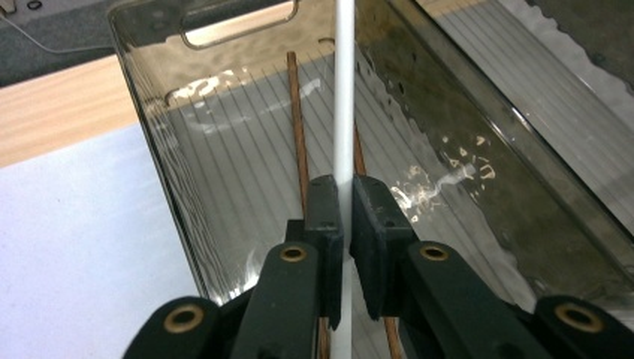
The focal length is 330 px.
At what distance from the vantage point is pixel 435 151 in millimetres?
216

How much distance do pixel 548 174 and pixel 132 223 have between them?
0.236 metres

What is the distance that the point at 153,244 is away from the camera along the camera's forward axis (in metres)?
0.201

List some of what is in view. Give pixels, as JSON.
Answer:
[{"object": "white chopstick", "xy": [344, 97]}]

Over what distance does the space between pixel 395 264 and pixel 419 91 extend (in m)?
0.159

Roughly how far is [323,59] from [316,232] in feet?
0.724

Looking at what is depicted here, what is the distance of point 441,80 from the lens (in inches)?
7.24

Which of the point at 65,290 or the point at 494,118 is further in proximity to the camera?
the point at 65,290

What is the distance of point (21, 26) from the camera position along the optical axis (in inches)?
45.25

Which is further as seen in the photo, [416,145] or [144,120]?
[416,145]

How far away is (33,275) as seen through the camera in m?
0.191

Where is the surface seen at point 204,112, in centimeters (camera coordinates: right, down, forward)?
(-8.4, -5.0, 24.1)

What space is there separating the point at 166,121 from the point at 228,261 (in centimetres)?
10.3

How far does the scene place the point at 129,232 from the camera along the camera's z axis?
0.669ft

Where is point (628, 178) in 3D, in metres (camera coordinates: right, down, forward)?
(0.224, -0.001, 0.232)

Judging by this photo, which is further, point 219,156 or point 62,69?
point 62,69

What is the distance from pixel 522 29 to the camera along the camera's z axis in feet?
0.951

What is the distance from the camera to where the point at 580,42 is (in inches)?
10.24
